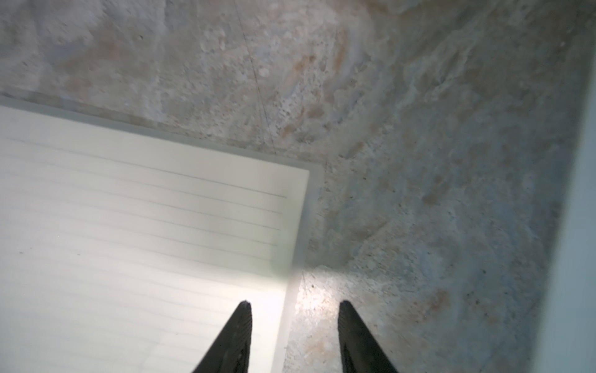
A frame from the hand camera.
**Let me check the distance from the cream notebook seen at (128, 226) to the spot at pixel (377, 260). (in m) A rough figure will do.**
Estimated: 0.15m.

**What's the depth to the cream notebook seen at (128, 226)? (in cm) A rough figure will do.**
I'd say 12cm.

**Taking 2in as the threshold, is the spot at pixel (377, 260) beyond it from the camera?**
yes

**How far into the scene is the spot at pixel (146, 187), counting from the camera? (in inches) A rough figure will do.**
5in from the camera.

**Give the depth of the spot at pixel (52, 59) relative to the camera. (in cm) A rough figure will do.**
Around 12cm.

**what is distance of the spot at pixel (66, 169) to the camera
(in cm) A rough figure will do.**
Somewhere near 12cm.

